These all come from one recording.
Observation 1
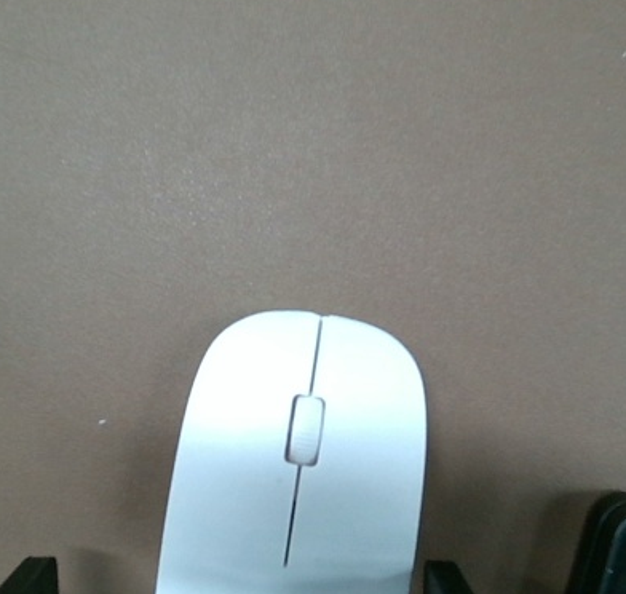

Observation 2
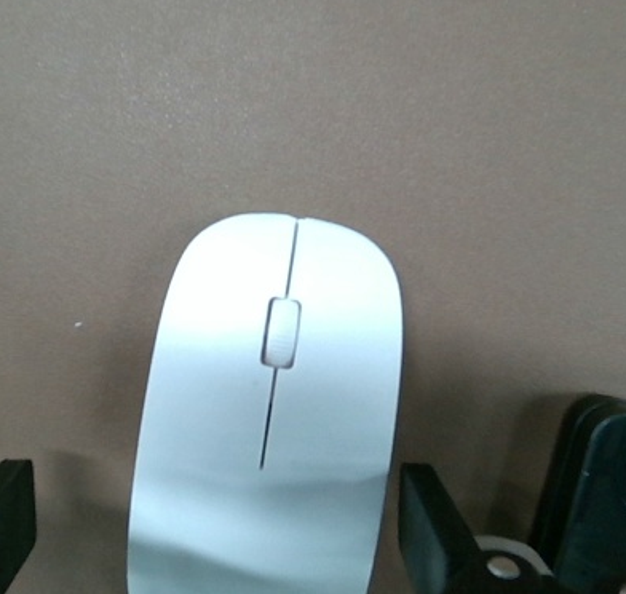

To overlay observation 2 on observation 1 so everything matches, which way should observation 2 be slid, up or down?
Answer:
Down.
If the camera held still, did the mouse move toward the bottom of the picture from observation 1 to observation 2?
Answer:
No.
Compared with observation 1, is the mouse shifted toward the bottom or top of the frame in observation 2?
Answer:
Top.
